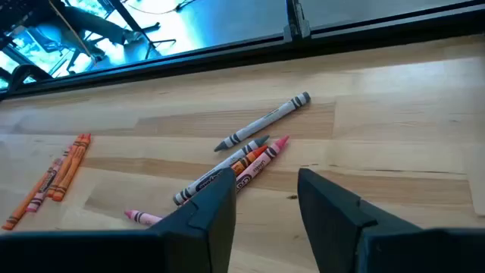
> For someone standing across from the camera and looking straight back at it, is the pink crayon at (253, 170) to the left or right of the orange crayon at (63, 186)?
left
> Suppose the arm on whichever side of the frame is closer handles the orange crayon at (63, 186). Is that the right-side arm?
no
